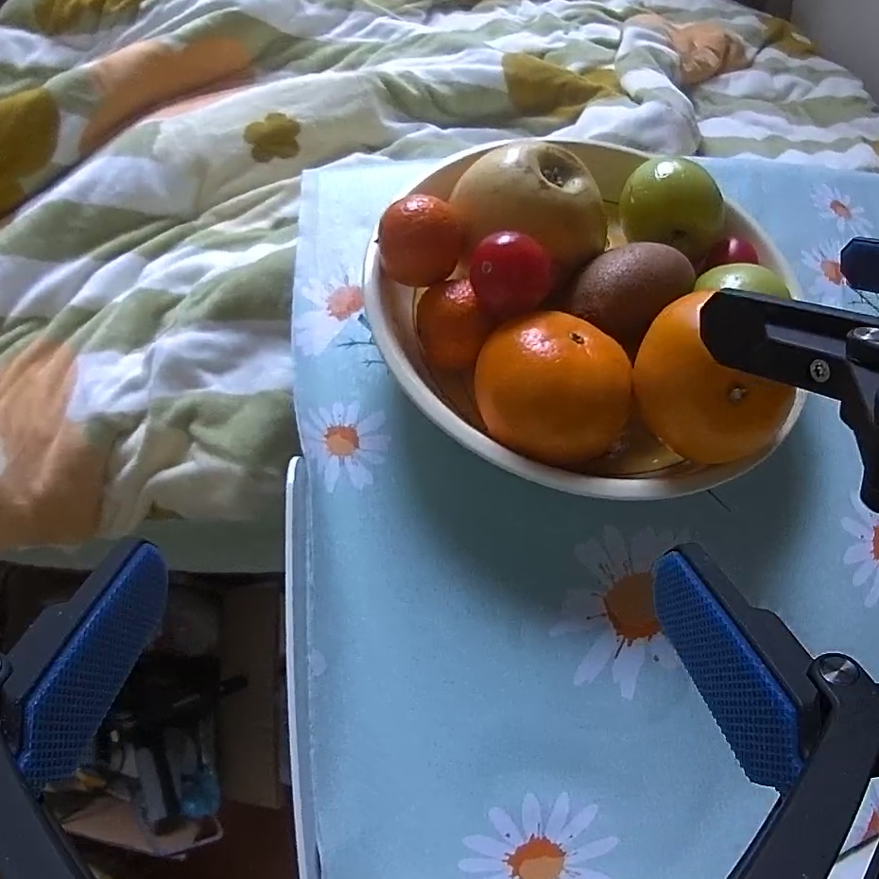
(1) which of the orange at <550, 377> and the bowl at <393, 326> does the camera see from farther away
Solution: the bowl
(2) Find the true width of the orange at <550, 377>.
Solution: 5.6 cm
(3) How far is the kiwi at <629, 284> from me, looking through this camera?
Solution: 21.0 cm
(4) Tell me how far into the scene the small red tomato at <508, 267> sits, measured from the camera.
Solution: 20.3 cm
